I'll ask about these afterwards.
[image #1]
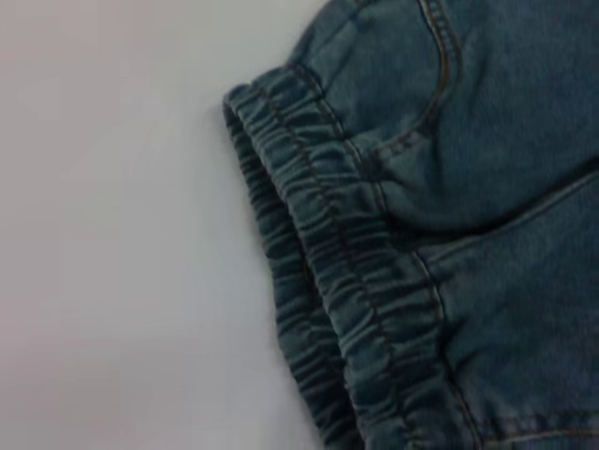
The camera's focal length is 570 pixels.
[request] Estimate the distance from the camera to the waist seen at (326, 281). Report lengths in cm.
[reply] approx. 24.6 cm
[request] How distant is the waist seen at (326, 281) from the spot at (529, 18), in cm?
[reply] approx. 16.9 cm
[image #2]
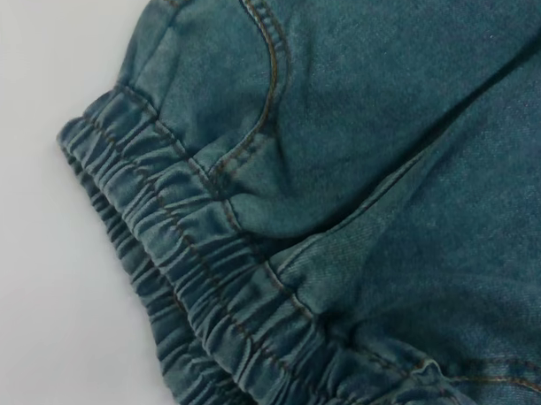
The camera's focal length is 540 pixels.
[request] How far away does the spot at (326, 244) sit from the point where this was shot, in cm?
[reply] approx. 23.1 cm
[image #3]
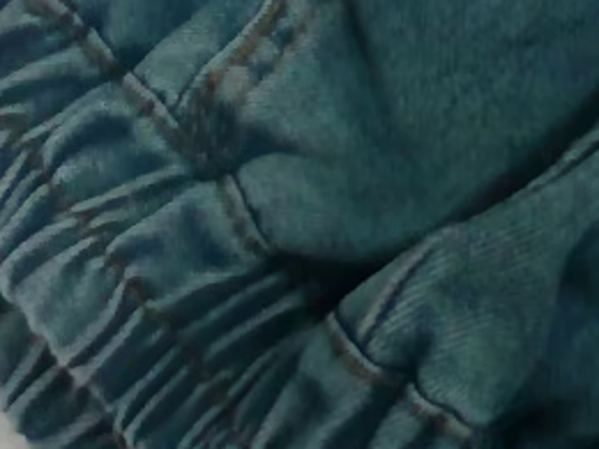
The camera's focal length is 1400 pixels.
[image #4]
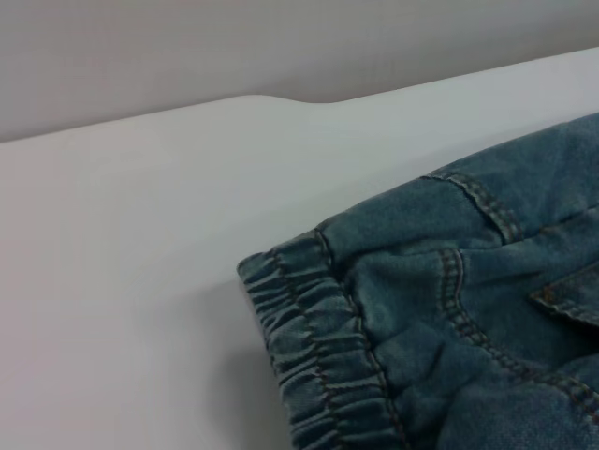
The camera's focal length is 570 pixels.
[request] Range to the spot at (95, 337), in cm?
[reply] approx. 26.6 cm
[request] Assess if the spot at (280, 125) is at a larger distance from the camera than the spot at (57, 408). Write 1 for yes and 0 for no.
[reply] 1
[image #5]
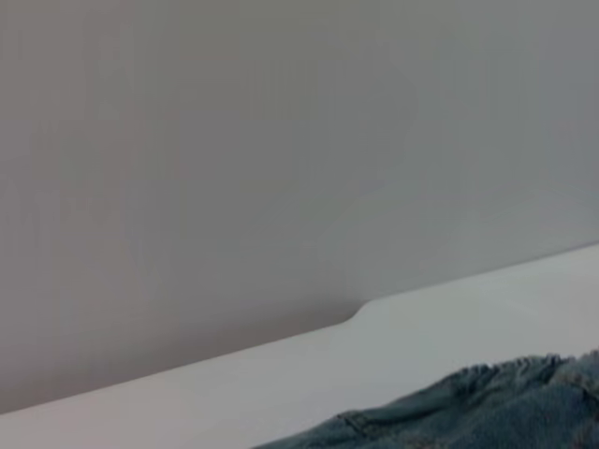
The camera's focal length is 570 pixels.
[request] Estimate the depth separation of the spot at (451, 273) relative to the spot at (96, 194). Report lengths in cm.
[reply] approx. 20.4 cm
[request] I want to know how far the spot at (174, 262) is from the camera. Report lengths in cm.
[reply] approx. 38.3 cm
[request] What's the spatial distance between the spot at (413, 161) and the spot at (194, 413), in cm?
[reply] approx. 26.8 cm
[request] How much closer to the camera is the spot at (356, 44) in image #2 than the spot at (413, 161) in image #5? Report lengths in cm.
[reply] 21.7 cm
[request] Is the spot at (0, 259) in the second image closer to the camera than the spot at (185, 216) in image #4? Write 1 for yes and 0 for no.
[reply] 1
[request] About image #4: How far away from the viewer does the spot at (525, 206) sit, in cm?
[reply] approx. 29.4 cm
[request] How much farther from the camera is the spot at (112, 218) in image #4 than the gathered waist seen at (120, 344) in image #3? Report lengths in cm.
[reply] 6.2 cm
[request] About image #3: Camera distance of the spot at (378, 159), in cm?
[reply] approx. 24.7 cm
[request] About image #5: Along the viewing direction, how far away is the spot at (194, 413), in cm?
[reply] approx. 33.7 cm
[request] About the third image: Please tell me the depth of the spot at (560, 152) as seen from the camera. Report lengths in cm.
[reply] approx. 24.2 cm
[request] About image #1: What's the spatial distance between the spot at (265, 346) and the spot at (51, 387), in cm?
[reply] approx. 9.5 cm
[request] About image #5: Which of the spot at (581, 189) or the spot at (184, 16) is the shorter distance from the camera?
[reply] the spot at (184, 16)
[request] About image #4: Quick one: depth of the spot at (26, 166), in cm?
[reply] approx. 33.1 cm
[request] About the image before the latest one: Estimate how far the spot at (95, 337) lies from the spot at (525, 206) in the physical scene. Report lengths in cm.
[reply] approx. 22.0 cm
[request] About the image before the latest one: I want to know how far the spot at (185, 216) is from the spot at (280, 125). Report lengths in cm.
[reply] approx. 8.6 cm
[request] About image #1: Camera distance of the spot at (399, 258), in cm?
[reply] approx. 24.5 cm
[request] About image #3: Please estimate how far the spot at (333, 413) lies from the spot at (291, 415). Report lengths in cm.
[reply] approx. 0.7 cm
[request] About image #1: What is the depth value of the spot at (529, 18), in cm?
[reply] approx. 28.7 cm
